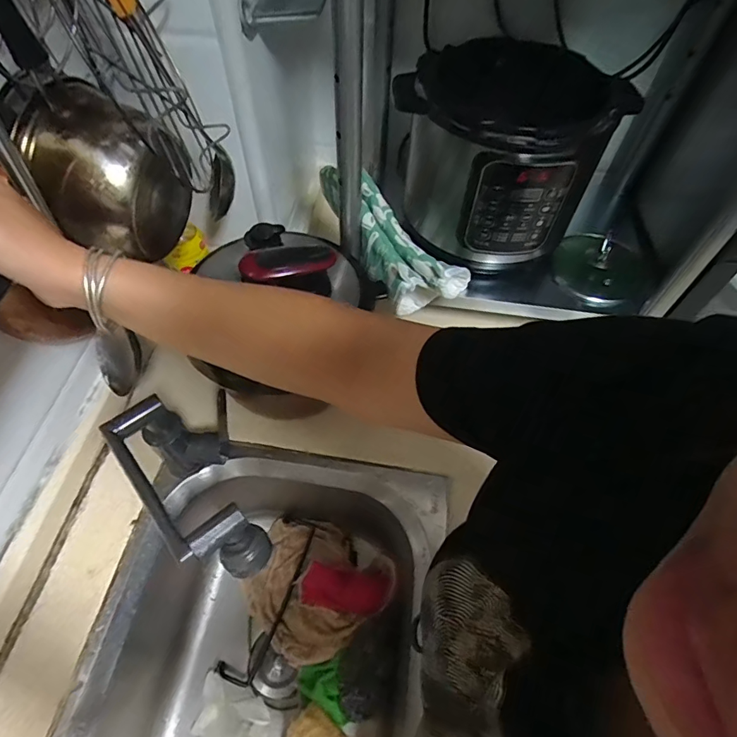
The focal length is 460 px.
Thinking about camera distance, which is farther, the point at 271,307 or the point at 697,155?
the point at 697,155

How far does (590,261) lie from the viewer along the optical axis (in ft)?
2.480

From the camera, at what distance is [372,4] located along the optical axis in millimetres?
690

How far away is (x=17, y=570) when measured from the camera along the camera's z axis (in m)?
0.531

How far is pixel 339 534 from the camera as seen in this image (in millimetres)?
765

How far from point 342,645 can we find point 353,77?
2.423 feet

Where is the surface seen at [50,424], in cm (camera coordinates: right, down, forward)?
(-41.2, 7.2, 59.0)

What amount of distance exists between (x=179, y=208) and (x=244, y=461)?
344mm

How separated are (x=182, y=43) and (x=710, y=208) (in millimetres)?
995

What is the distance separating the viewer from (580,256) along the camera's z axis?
0.765 metres

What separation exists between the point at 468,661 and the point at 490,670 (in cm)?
1.4

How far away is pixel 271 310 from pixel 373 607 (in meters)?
0.550

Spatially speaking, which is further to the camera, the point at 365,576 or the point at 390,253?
the point at 365,576

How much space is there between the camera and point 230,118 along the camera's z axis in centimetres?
55.3

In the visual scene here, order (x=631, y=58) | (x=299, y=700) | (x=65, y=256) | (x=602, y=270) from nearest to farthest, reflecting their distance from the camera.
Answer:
1. (x=65, y=256)
2. (x=299, y=700)
3. (x=602, y=270)
4. (x=631, y=58)

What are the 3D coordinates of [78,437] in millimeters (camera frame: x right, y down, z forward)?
(-392, 94, 617)

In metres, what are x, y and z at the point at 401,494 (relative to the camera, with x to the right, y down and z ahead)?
(0.046, 0.176, 0.638)

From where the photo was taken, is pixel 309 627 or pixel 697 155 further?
pixel 697 155

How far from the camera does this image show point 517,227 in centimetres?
63.5

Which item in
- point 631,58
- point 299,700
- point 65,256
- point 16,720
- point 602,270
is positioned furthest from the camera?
point 631,58

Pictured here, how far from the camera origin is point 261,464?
0.650 meters

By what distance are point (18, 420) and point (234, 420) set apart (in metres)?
0.252

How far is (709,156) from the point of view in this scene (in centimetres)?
77.8
